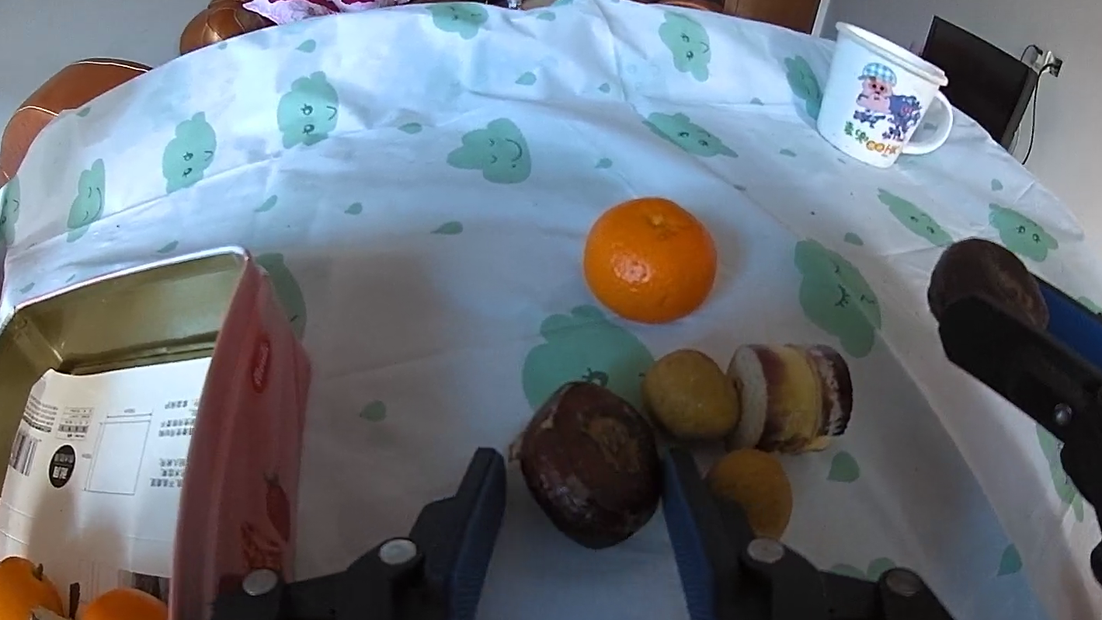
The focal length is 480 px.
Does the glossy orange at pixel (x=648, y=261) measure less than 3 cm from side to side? No
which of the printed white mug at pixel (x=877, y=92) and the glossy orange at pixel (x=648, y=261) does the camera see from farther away The printed white mug
